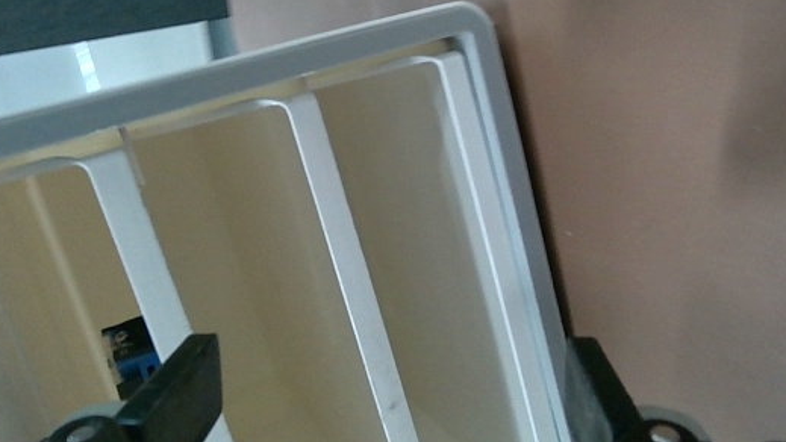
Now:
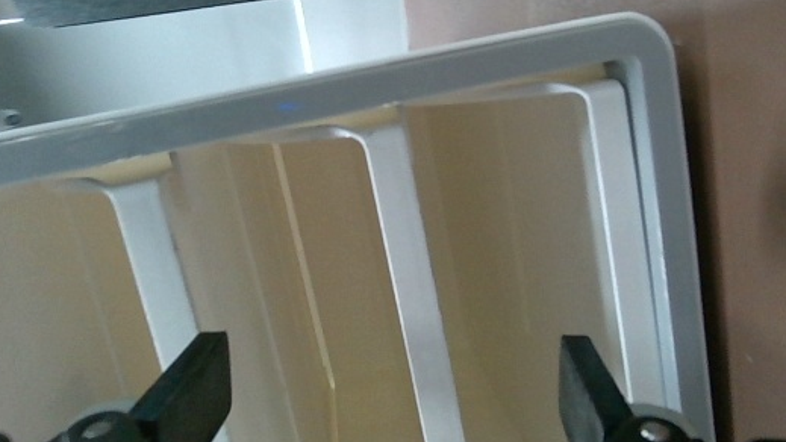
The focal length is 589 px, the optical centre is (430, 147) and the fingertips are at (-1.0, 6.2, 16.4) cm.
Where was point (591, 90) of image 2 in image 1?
[442, 58]
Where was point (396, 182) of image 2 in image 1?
[312, 137]
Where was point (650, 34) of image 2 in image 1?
[476, 16]
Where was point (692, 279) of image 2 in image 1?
[531, 207]
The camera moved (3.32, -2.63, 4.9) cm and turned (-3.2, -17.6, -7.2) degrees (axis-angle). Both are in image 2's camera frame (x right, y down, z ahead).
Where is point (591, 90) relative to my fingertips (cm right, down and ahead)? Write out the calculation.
Match in image 1: (442, 58)
Lens distortion: small
Without the rotation = (442, 58) rotated by (3.2, 17.6, 7.2) degrees = (645, 32)
Parallax in y = 32 - 90 = -58 px
Pixels from centre = 32 - 147 = -115 px
Depth = (focal length * move down - pixels from centre * move ahead) / parallax = (589 * (-2.63) - (-115) * 4.9) / (-58) = (-1549.07 - (-563.5)) / (-58) = -985.57 / (-58) = 17.0 cm
Right of the camera = (x - centre x) * depth / focal length = (591 - 430) * 17.0 / 589 = 4.6 cm
Down from the camera = (y - centre y) * depth / focal length = (90 - 147) * 17.0 / 589 = -1.6 cm
From the fingertips = (right, down, depth) - fingertips = (4.6, -1.6, 17.0) - (-1.0, 6.2, 16.4) = (5.6, -7.8, 0.6) cm
Is that point where the fingertips would close? no
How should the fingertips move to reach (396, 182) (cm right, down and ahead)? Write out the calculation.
Match in image 1: (312, 137)
Lens distortion: small
Without the rotation = (312, 137) rotated by (3.2, 17.6, 7.2) degrees = (498, 101)
Parallax in x = 498 - 396 = 102 px
Pixels from centre = 498 - 430 = 68 px
Depth = (focal length * move right - pixels from centre * move ahead) / parallax = (589 * 3.32 - 68 * 4.9) / 102 = (1955.48 - 333.2) / 102 = 1622.28 / 102 = 15.9 cm
Right of the camera = (x - centre x) * depth / focal length = (396 - 430) * 15.9 / 589 = -0.9 cm
Down from the camera = (y - centre y) * depth / focal length = (182 - 147) * 15.9 / 589 = 0.9 cm
From the fingertips = (right, down, depth) - fingertips = (-0.9, 0.9, 15.9) - (-1.0, 6.2, 16.4) = (0.1, -5.3, -0.5) cm
Is that point where the fingertips would close? no
